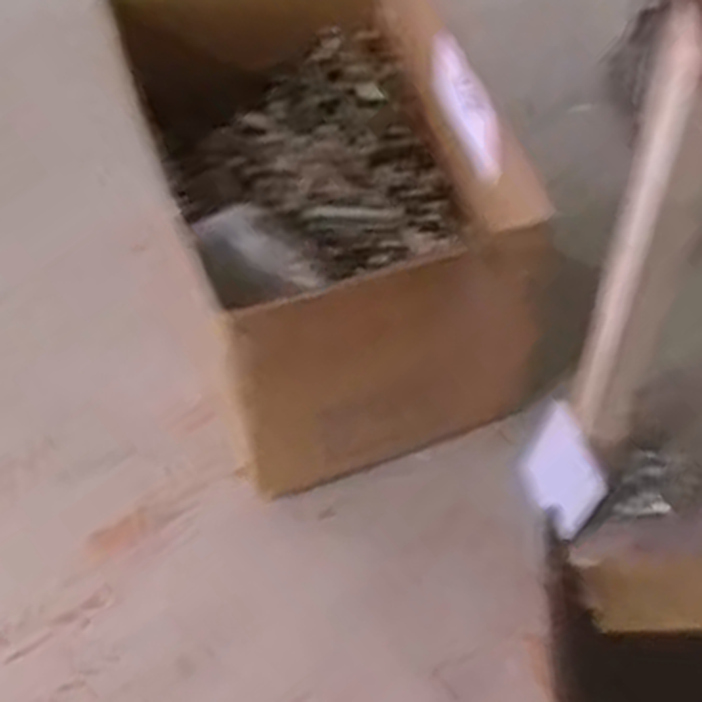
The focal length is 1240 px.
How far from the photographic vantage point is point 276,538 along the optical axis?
117.3 centimetres

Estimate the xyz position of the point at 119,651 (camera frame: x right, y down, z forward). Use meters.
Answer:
(-0.199, 0.260, 1.133)

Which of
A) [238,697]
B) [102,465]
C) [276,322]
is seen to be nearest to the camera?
[276,322]

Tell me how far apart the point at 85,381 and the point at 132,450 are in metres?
0.109

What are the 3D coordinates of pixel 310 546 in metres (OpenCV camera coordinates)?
(-0.035, 0.178, 1.165)

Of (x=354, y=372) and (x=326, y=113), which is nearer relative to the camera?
(x=354, y=372)

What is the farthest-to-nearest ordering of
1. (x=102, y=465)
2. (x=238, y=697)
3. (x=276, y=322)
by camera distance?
(x=102, y=465)
(x=238, y=697)
(x=276, y=322)

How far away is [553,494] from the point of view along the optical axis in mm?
1122

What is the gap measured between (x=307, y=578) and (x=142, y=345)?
32.3cm

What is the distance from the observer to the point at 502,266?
0.999 meters

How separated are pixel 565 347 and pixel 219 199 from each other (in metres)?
0.359

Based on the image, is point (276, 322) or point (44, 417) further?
point (44, 417)

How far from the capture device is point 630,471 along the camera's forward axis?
1177 mm

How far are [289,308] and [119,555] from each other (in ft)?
1.148

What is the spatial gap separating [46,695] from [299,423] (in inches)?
12.29

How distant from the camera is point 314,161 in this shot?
1121 mm

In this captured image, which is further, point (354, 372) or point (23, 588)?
point (23, 588)

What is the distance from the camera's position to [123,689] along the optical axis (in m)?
1.118

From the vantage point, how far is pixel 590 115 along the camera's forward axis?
1481mm

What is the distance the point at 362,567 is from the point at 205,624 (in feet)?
0.479

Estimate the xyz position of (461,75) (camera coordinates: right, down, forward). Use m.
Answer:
(0.103, -0.256, 1.136)

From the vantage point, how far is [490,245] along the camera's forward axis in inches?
38.34

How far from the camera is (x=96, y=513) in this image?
119.7 centimetres
